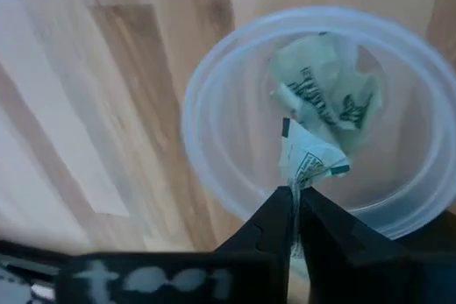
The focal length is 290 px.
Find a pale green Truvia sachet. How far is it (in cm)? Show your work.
Position in the image: (328, 94)
Edges: (290, 113), (380, 104)
Size in the image = sqrt((380 - 290)^2 + (113 - 104)^2) = 90 px
Physical size ≈ 4.4 cm
Distance from the camera = focal length * physical size / size in the image = 290 * 4.4 / 90 = 14.2 cm
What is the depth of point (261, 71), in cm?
15.2
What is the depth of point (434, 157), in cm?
15.4
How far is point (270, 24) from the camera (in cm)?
13.6
